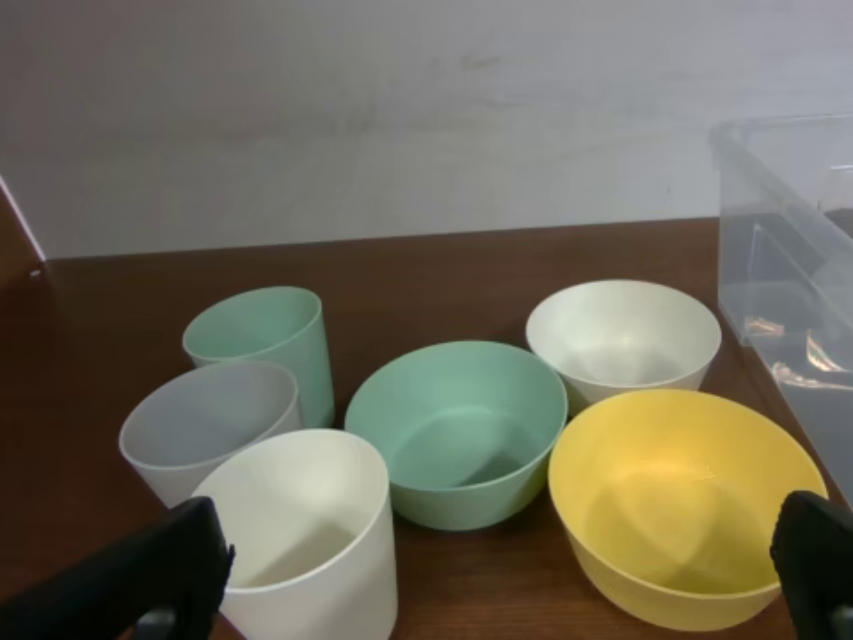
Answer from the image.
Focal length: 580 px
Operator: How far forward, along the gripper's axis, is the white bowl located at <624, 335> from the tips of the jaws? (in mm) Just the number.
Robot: 300
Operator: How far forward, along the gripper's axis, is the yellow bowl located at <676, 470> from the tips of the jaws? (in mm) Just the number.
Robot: 177
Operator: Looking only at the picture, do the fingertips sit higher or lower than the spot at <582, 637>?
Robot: Higher
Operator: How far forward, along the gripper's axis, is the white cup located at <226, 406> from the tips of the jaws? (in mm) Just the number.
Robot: 178
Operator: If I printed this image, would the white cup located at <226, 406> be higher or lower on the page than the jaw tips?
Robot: Higher
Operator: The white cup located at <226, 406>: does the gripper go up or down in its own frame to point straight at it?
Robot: down
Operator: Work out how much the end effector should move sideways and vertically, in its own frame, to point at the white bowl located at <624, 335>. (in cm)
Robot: right by 8.5; down by 12.0
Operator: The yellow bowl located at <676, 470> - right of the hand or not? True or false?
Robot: True
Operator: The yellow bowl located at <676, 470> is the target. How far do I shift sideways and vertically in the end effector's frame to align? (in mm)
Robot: right by 93; down by 140
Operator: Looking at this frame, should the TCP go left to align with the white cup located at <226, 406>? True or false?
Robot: True
